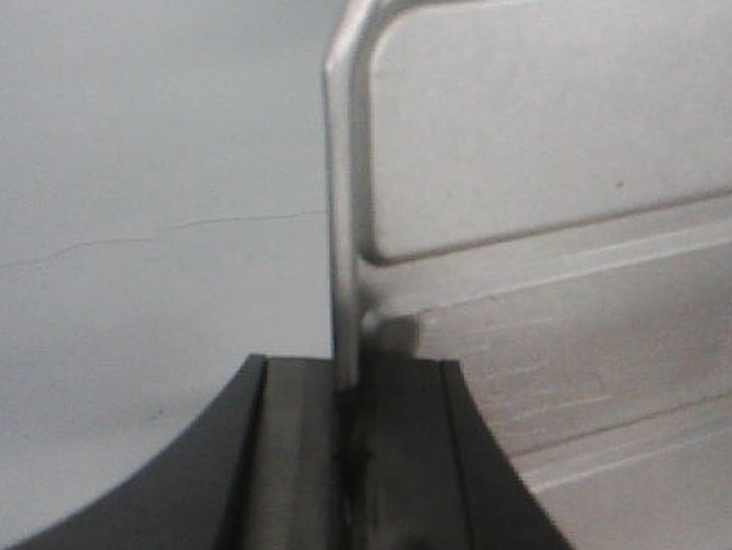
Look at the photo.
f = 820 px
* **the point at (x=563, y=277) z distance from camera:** 15 centimeters
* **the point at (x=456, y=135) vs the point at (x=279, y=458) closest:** the point at (x=279, y=458)
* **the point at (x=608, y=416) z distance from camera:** 17 centimeters
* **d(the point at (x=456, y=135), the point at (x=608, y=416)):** 7 centimeters
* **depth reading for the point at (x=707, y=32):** 14 centimeters
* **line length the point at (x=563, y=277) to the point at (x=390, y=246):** 3 centimeters
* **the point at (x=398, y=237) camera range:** 13 centimeters
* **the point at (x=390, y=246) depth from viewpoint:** 13 centimeters
